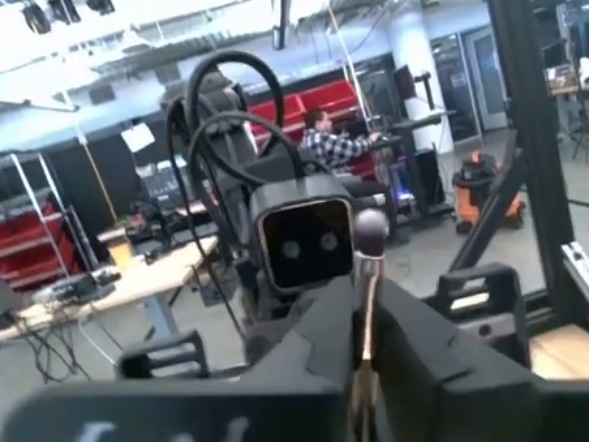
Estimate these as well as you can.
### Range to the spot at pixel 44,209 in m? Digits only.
4.39

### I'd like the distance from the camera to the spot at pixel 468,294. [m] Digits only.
0.19

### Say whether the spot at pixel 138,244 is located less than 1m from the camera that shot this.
no

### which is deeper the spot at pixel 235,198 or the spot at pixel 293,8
spot at pixel 293,8

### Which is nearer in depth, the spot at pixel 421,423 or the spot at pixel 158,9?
spot at pixel 421,423

